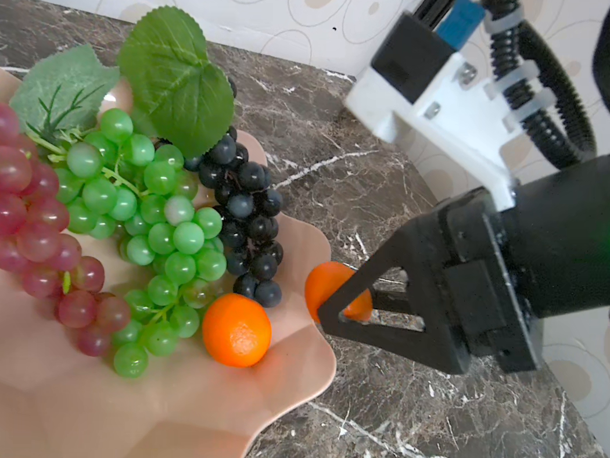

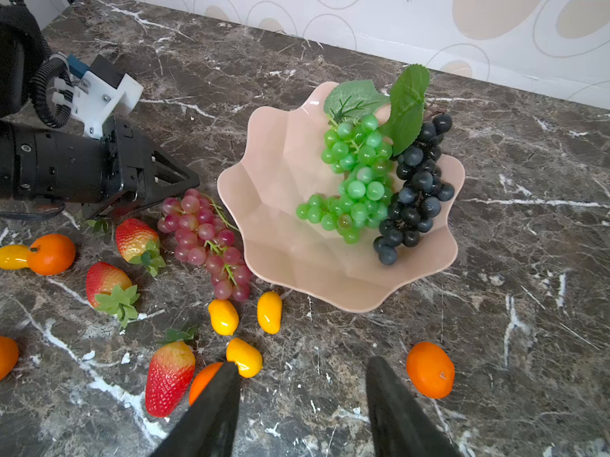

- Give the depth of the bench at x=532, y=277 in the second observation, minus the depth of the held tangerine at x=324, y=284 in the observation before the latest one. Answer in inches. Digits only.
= 2.4
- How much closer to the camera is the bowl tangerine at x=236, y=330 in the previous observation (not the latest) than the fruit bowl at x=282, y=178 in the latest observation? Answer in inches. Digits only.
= 3.4
